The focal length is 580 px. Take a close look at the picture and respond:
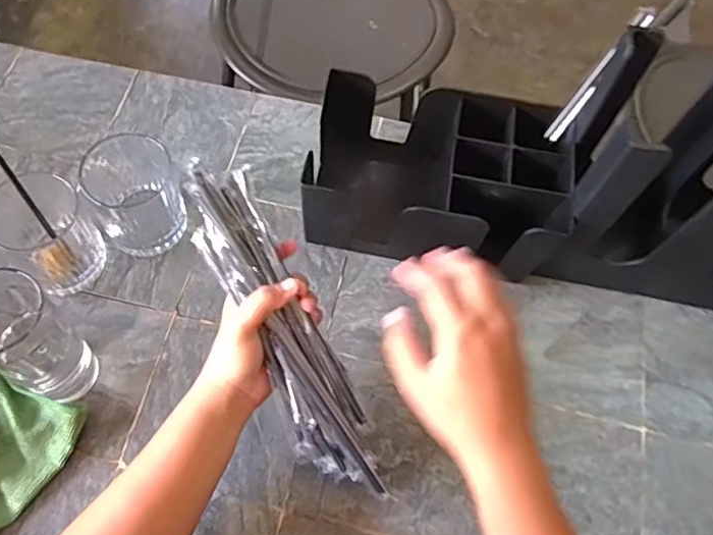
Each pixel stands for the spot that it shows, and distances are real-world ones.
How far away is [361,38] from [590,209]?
3.364ft

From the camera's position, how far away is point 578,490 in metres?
0.511

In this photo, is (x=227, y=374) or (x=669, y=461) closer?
(x=227, y=374)

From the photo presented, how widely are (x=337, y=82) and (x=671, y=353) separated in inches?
16.41

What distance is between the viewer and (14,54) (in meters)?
0.703

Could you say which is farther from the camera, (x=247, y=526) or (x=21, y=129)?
(x=21, y=129)

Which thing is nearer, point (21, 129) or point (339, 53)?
point (21, 129)

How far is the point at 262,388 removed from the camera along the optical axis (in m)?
0.433

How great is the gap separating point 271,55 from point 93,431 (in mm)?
1198

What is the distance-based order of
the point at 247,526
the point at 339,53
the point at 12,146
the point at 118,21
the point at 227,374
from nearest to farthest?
the point at 227,374 < the point at 247,526 < the point at 12,146 < the point at 339,53 < the point at 118,21

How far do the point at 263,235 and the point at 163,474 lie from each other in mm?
186

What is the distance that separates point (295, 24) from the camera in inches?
55.73

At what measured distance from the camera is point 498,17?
2471 millimetres

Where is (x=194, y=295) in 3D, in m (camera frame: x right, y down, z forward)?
(-0.165, 0.028, 0.560)

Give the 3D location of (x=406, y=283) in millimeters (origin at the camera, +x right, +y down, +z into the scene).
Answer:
(32, 12, 403)

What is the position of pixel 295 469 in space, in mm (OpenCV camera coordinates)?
(-55, 177, 488)

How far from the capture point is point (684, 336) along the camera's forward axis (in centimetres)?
60.1

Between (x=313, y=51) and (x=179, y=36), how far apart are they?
1046 millimetres

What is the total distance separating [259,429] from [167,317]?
0.477 ft

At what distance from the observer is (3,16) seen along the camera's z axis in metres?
2.168

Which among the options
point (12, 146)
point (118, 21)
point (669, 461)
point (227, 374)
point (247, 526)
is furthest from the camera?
point (118, 21)

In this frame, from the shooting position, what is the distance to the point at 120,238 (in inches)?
22.67

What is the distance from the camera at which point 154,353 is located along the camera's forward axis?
0.529 metres
